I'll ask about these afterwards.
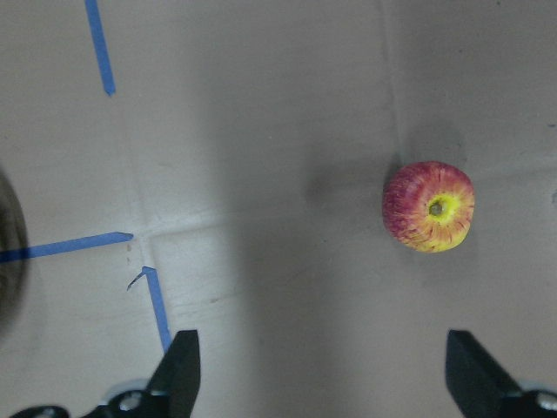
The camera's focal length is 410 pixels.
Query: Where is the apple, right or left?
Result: right
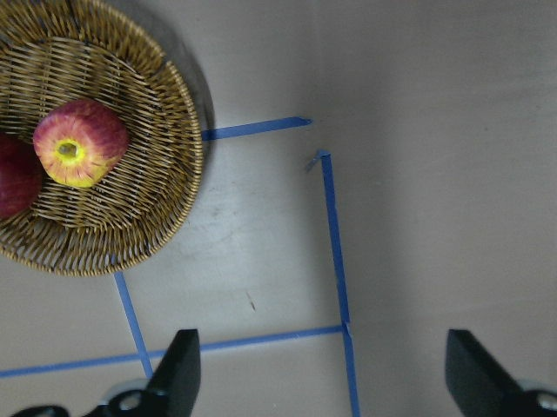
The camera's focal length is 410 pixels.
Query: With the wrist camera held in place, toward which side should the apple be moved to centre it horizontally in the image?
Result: right
